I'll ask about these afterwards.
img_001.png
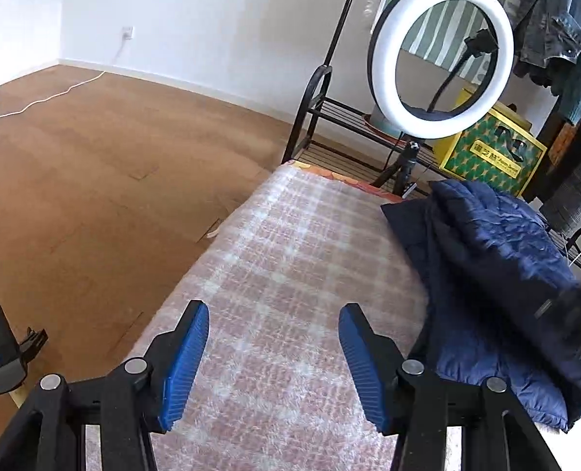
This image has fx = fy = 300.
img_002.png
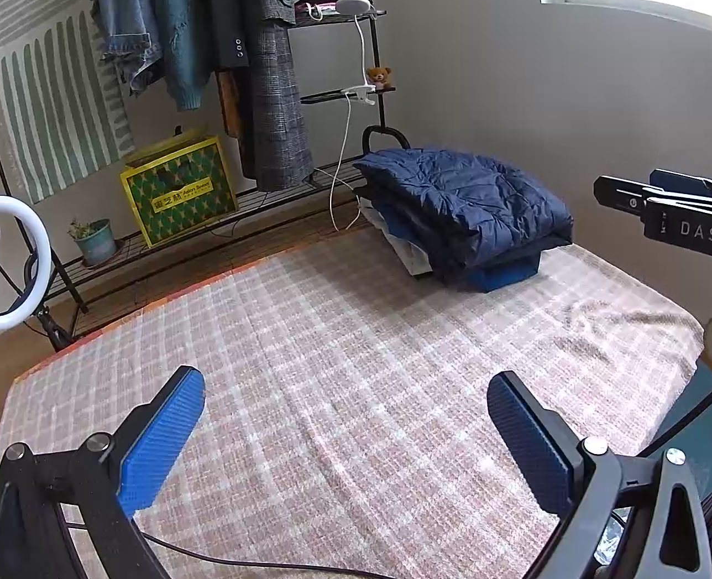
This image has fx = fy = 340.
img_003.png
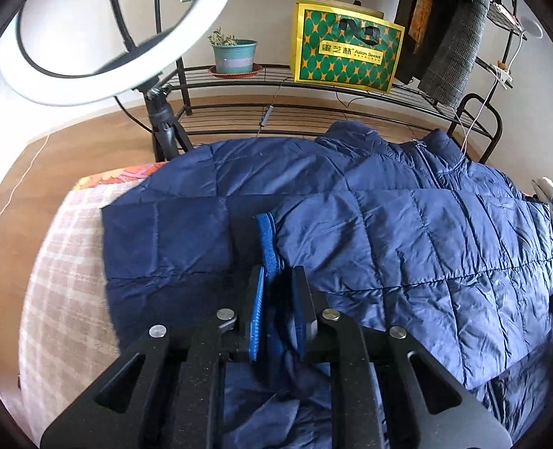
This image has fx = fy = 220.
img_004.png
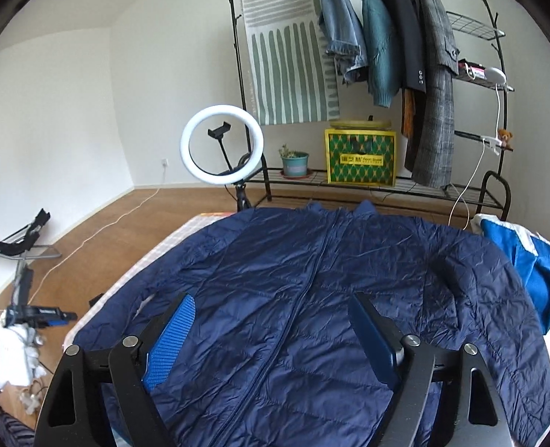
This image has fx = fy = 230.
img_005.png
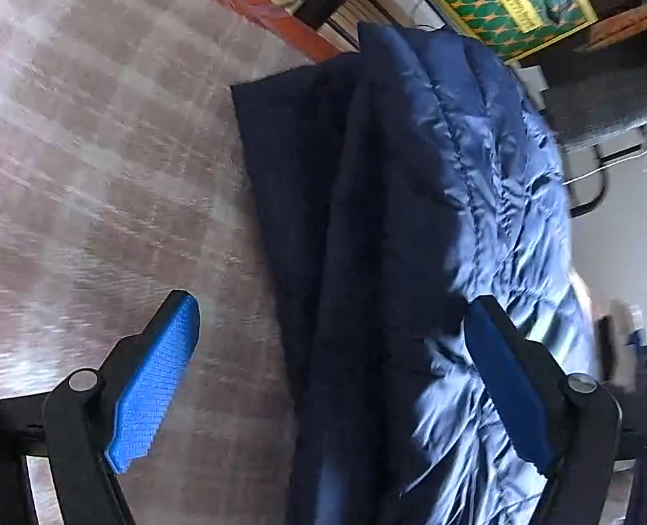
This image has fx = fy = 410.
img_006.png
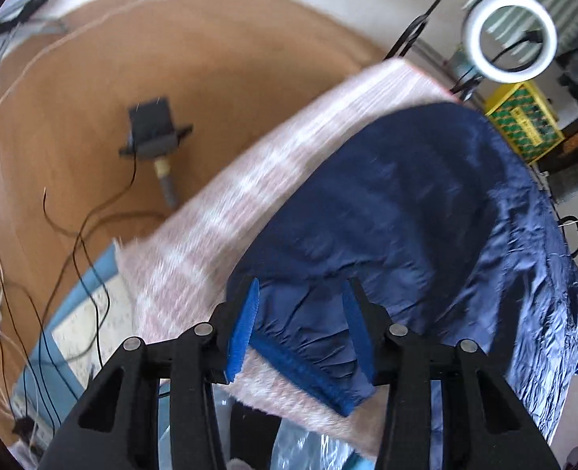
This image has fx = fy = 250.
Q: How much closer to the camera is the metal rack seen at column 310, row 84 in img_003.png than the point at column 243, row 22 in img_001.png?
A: 0.595 meters
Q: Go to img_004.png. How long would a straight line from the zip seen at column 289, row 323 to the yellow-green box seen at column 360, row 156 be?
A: Around 0.862 meters
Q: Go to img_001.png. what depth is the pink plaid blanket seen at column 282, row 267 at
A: Around 0.273 meters
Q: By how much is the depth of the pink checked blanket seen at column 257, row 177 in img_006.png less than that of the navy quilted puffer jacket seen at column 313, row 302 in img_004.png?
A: 0.139 meters
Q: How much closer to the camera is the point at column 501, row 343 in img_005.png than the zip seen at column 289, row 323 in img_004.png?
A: 0.218 meters
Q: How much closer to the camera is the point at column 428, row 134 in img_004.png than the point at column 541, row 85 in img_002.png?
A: 0.238 meters
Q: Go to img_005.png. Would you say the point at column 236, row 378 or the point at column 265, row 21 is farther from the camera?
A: The point at column 265, row 21
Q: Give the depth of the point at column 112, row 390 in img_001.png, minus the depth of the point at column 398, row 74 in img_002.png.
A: -1.448 meters
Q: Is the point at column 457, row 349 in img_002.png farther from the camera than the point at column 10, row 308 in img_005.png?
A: Yep
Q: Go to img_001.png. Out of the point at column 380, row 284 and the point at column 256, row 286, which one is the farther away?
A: The point at column 380, row 284
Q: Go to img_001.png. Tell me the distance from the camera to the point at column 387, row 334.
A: Around 0.247 meters
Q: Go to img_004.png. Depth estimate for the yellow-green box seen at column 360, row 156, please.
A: Around 0.944 meters
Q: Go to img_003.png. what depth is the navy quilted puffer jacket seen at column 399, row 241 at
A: Around 0.140 meters
